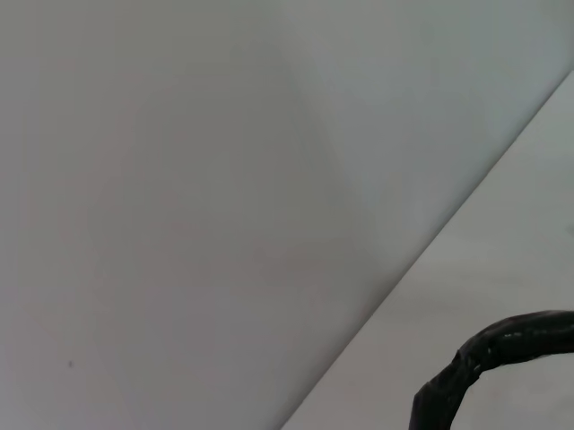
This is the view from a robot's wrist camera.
Distance from camera to pixel [75, 157]: does it exceed 60 centimetres? Return a boolean.
Answer: false
what depth is pixel [387, 262] at
[cm] Write numbers in words.
Answer: fifty centimetres
What distance is pixel [229, 347] from the camera at in cm? Write numbers in words.
Answer: thirty-nine centimetres
what depth is pixel [286, 62] at
[cm] Write numbers in words.
Answer: thirty-seven centimetres
Distance from camera: which is greater, pixel [439, 206] or pixel [210, 41]?
Answer: pixel [439, 206]
Is the gap between the camera and pixel [177, 46] smaller than 78 centimetres? Return a boolean.
Answer: true
What distance is there between pixel [177, 46] and pixel [75, 157] in cm? Write numbers in words.
Answer: nine centimetres
